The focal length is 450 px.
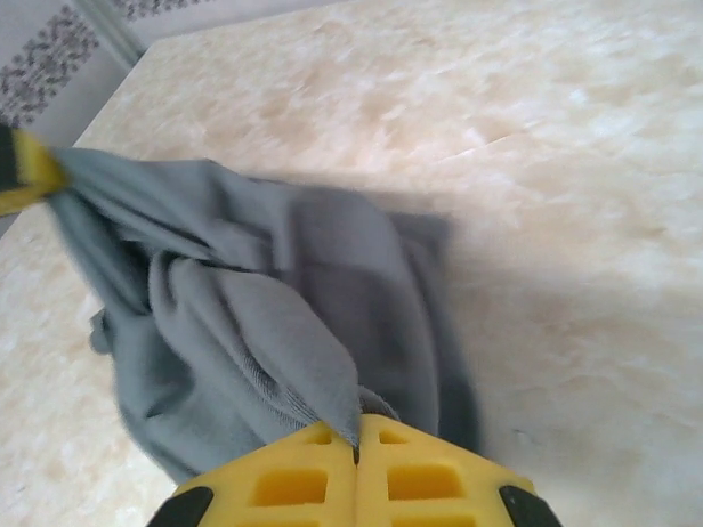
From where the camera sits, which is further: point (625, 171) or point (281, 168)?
point (281, 168)

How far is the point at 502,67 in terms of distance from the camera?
0.408m

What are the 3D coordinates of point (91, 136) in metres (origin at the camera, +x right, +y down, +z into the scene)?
(-0.378, -0.185, 0.648)

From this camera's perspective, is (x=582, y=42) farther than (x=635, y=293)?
Yes

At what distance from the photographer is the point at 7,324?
18.64 inches

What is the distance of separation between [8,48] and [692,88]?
81.7 cm

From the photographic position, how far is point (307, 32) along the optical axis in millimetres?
575

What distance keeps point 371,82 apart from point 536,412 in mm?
359

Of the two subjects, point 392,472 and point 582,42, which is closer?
point 392,472

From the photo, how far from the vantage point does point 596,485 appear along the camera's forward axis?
0.722 feet

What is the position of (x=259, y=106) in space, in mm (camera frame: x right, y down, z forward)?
(-107, -182, 523)

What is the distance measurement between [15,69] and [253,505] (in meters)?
0.812

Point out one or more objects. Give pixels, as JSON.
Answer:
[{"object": "t-shirt", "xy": [248, 322]}]

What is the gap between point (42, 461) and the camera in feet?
1.164

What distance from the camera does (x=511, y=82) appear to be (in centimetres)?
39.3

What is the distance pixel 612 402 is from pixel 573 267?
0.086 metres

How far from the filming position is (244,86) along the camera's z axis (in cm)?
55.9

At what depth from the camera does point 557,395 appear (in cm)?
24.8
